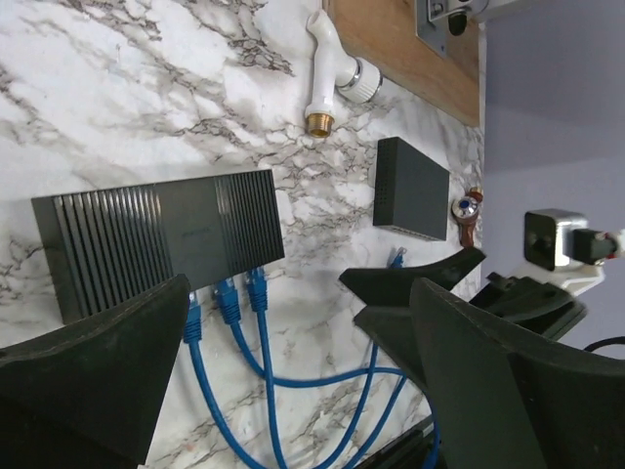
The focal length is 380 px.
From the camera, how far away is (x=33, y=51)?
0.184m

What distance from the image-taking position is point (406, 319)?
223mm

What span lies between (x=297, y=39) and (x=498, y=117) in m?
0.594

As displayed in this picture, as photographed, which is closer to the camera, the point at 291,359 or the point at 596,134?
the point at 291,359

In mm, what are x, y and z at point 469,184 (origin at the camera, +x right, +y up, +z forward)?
(278, 99, 687)

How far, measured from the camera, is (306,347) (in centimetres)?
34.3

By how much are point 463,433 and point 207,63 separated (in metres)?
0.260

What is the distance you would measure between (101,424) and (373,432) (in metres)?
0.400

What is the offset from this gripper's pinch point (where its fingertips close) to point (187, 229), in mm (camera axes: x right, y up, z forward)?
(-67, 25, 70)

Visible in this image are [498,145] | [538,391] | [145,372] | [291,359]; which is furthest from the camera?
[498,145]

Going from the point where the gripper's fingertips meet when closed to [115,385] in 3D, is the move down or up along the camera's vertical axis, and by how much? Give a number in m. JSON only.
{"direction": "down", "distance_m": 0.017}

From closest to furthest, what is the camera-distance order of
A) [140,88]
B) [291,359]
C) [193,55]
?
[140,88] → [193,55] → [291,359]

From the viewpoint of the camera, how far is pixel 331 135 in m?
0.369

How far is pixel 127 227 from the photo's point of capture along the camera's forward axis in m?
0.193

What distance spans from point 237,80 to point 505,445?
0.902 ft

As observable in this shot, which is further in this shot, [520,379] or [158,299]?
[158,299]

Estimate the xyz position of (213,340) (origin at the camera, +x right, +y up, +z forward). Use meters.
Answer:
(-0.071, -0.070, 0.266)

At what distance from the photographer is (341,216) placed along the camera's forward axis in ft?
1.251

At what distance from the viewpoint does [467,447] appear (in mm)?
94

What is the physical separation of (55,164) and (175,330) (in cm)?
12.2

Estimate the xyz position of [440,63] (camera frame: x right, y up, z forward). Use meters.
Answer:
(0.181, 0.252, 0.546)

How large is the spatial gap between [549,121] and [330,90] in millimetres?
585

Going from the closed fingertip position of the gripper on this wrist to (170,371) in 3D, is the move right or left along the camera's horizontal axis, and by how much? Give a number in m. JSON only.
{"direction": "left", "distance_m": 0.043}

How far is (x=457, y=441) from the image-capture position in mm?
100

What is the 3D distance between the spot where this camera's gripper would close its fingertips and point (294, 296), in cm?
18.3

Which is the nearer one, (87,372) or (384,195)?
(87,372)

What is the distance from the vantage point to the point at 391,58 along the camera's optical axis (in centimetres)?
43.2
